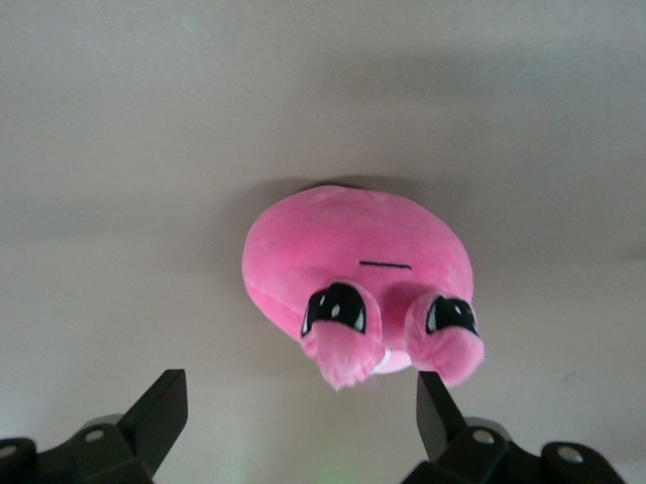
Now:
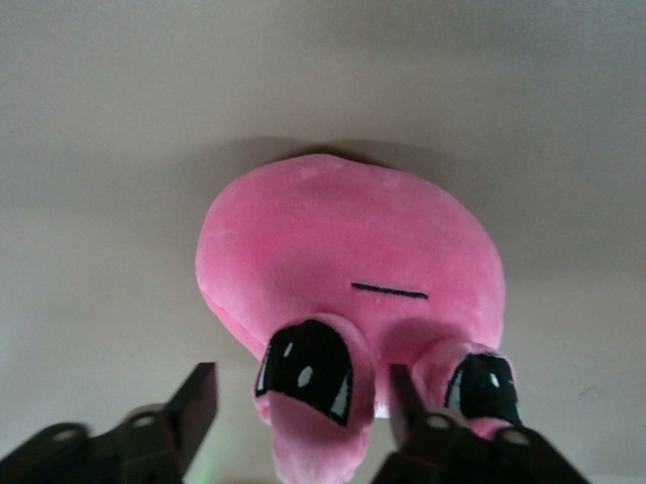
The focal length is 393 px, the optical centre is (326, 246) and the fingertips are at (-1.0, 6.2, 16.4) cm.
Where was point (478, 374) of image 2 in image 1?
[446, 306]
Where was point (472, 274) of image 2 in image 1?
[441, 254]
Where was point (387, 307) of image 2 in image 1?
[384, 275]
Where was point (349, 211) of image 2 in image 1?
[353, 216]
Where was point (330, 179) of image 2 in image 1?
[337, 199]
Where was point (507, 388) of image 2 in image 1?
[466, 315]
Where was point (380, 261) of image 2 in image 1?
[376, 246]
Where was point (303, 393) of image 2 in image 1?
[336, 318]
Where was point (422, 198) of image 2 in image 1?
[402, 207]
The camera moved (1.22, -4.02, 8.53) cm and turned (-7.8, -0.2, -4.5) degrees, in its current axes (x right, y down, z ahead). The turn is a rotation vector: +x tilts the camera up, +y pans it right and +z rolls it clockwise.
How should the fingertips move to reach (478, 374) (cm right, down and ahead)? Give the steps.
Match in image 1: (446, 306)
Lens distortion: small
With the camera's turn undone = (446, 306) rotated by (7.8, 0.2, 4.5) degrees = (443, 261)
Shift in y = 261 - 374 = -113 px
Pixels from centre = 261 - 246 = 15 px
Depth = (focal length · move down - pixels from centre · move ahead) / shift = (393 · (-4.02) - 15 · 8.53) / (-113) = (-1579.86 - 127.95) / (-113) = -1707.81 / (-113) = 15.1 cm
Right of the camera = (x - centre x) · depth / focal length = (478 - 326) · 15.1 / 393 = 5.8 cm
Down from the camera = (y - centre y) · depth / focal length = (374 - 246) · 15.1 / 393 = 4.9 cm
From the fingertips = (right, down, depth) - fingertips = (5.8, 4.9, 15.1) - (-1.0, 6.2, 16.4) = (6.8, -1.3, -1.3) cm
Would closing now pinch that exact spot? no
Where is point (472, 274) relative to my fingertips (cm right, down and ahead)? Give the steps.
Match in image 1: (441, 254)
Lens distortion: small
With the camera's turn undone = (441, 254) rotated by (7.8, 0.2, 4.5) degrees = (444, 209)
Shift in y = 209 - 274 = -65 px
Pixels from centre = 209 - 246 = -37 px
Depth = (focal length · move down - pixels from centre · move ahead) / shift = (393 · (-4.02) - (-37) · 8.53) / (-65) = (-1579.86 - (-315.61)) / (-65) = -1264.25 / (-65) = 19.4 cm
Right of the camera = (x - centre x) · depth / focal length = (472 - 326) · 19.4 / 393 = 7.2 cm
Down from the camera = (y - centre y) · depth / focal length = (274 - 246) · 19.4 / 393 = 1.4 cm
From the fingertips = (right, down, depth) - fingertips = (7.2, 1.4, 19.4) - (-1.0, 6.2, 16.4) = (8.2, -4.8, 3.0) cm
Would closing now pinch that exact spot? no
